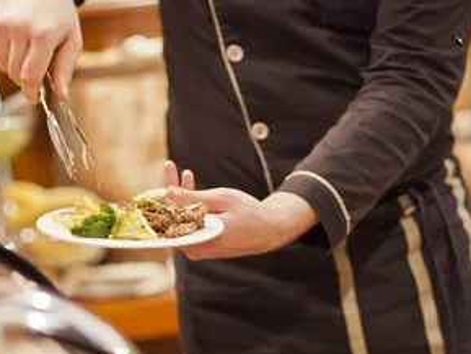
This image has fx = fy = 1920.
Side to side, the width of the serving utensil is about 0.04 metres.
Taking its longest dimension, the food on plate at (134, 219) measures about 0.20 metres.
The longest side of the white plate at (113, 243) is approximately 0.25 metres.
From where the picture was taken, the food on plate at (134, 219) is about 2.65 metres away.
